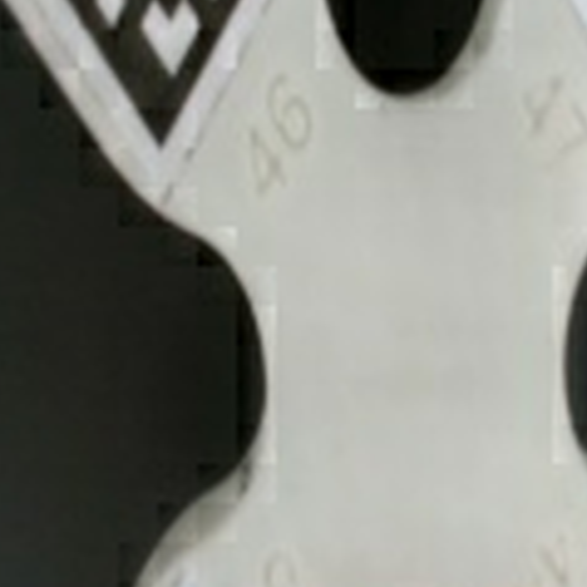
Operator: what's the gap in depth from the spot at (x=332, y=540) to the spot at (x=170, y=510)
Robot: 44 millimetres
Operator: what's the gap in depth from the spot at (x=421, y=431) to the spot at (x=125, y=273)
Robot: 41 millimetres
Operator: what's the gap in depth from the spot at (x=377, y=342) to the spot at (x=56, y=209)
Robot: 41 millimetres
